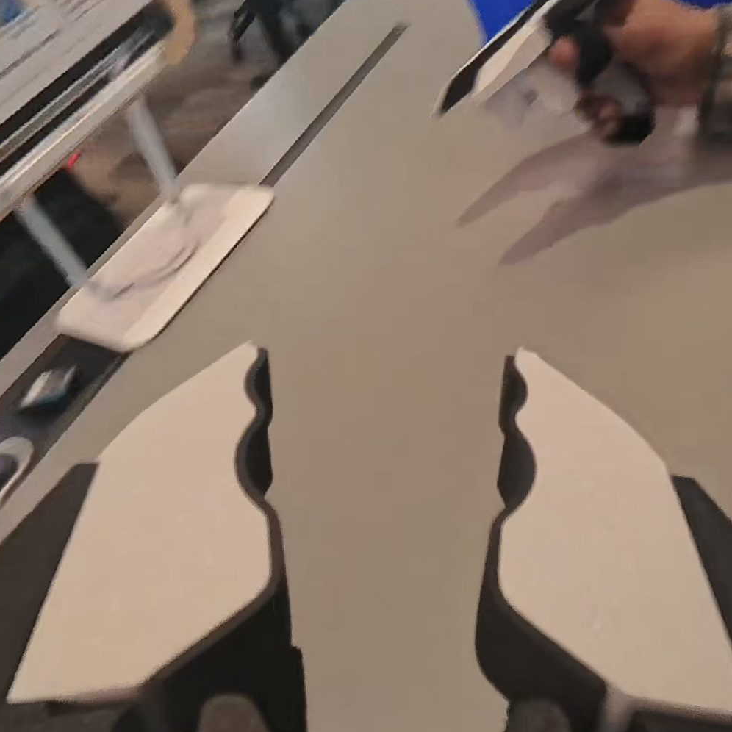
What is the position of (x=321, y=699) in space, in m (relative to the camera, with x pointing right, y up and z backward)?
(-0.022, -0.170, -0.292)

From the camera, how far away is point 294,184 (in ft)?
2.109

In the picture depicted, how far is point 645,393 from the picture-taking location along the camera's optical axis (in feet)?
1.093

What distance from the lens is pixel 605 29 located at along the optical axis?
1.286 feet

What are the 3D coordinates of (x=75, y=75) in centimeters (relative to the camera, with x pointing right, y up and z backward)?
(-23.2, 23.2, -50.3)

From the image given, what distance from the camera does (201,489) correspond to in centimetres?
8.6

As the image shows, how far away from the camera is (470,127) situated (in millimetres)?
587

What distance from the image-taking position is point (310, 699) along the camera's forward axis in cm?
29.5

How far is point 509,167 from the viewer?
1.712 ft

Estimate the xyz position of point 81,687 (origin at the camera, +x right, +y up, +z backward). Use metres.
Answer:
(-0.029, -0.034, -0.061)

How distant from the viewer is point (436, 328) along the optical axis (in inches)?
16.92

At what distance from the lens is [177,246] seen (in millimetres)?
633
